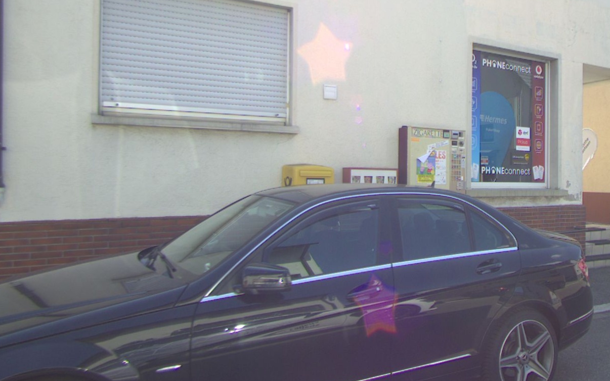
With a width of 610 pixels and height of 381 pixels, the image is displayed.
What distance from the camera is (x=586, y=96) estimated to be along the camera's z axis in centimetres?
1437

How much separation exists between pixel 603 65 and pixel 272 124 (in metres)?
6.25

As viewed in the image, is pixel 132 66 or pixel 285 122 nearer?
pixel 132 66

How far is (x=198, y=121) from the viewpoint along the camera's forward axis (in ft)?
17.7

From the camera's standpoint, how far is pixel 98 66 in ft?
17.0

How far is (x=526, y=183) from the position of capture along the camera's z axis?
7573 millimetres

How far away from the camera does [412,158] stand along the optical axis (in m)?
6.16

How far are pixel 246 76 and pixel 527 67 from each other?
464cm

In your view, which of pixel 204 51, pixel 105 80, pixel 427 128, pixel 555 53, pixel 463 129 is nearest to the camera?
pixel 105 80

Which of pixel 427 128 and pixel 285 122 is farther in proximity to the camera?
pixel 427 128

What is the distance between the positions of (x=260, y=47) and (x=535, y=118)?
4.67m

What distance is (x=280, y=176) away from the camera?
575 centimetres

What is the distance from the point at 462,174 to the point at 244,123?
3173 millimetres

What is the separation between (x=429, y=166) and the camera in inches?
247

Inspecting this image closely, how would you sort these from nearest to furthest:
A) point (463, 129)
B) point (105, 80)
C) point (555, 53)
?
1. point (105, 80)
2. point (463, 129)
3. point (555, 53)

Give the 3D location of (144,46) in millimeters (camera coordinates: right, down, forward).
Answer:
(-1616, -1418, 5287)

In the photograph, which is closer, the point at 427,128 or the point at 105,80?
the point at 105,80

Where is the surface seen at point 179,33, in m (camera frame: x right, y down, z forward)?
(-1.31, -1.61, 5.43)

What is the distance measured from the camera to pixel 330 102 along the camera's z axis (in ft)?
19.8

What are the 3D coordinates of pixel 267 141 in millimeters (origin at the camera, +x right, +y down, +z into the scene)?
(-405, -541, 5747)

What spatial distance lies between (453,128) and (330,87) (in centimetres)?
179

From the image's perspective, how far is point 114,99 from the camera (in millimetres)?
5248

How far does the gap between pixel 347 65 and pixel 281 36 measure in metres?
0.86
